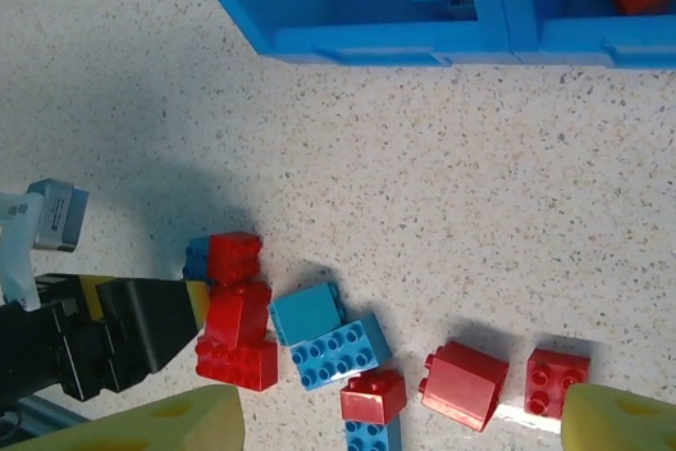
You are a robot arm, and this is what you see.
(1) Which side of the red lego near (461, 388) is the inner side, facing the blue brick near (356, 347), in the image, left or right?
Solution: left
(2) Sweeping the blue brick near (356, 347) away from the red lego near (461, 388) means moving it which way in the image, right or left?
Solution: left
